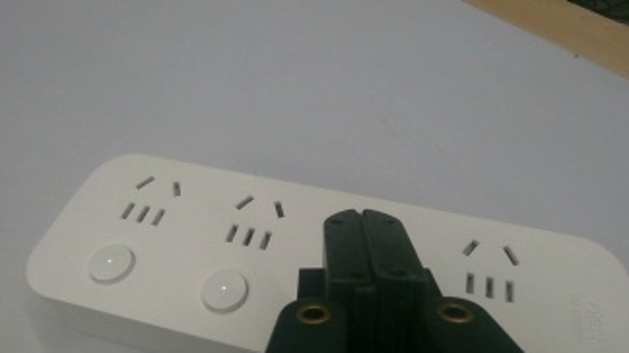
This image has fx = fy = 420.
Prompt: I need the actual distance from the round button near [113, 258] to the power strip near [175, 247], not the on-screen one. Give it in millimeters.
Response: 21 millimeters

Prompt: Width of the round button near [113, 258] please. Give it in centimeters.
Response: 1.6 centimeters

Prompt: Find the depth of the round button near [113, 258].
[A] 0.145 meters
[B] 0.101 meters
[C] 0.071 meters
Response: A

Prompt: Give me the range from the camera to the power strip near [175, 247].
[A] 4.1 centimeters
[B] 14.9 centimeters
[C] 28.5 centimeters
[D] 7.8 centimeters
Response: B

